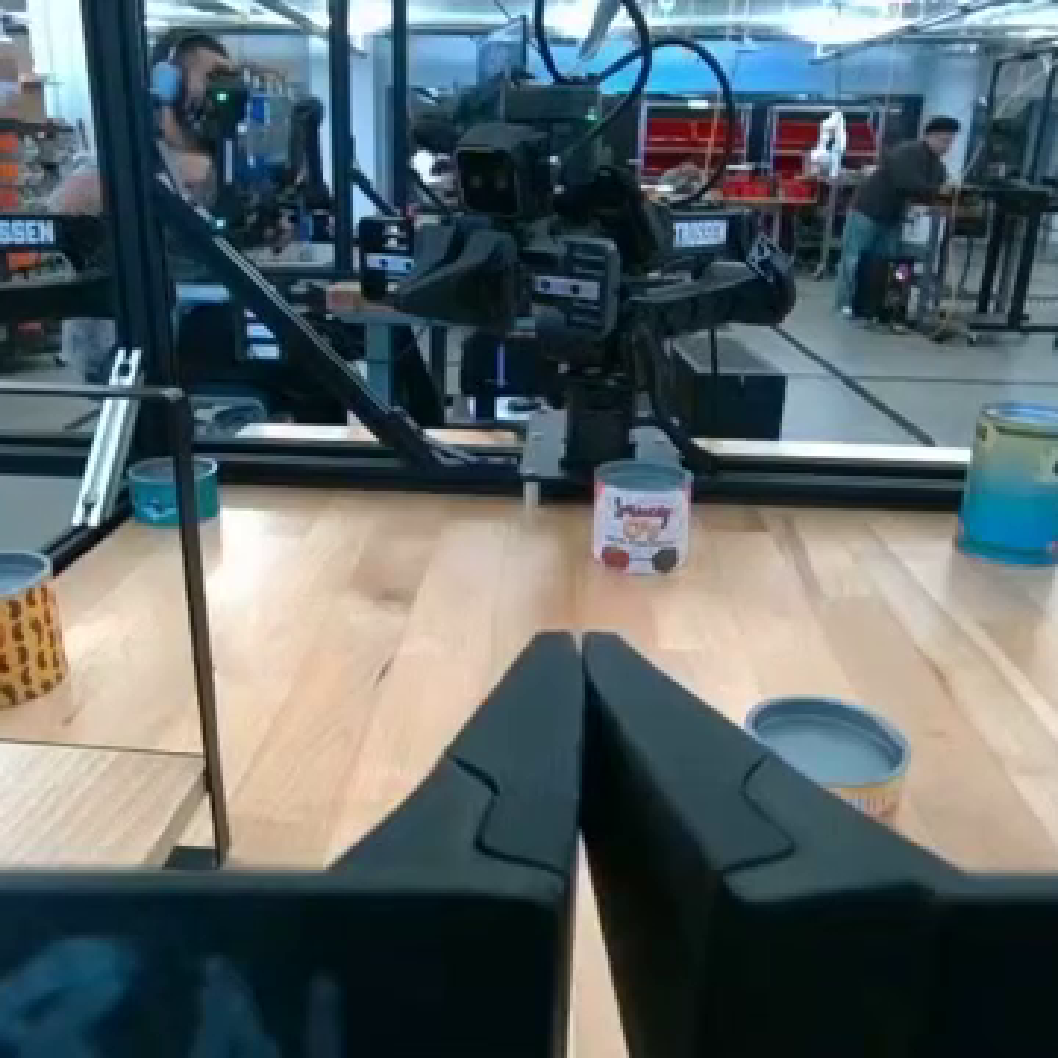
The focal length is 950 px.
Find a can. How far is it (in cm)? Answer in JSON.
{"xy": [1033, 436], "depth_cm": 61.1}
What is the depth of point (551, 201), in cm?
59.5
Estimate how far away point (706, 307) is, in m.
0.786
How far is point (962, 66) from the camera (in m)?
3.991
